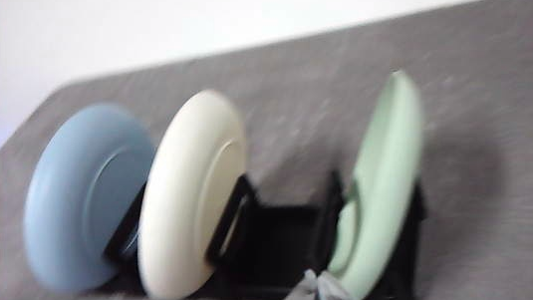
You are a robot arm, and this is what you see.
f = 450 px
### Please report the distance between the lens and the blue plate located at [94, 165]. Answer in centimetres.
41.5cm

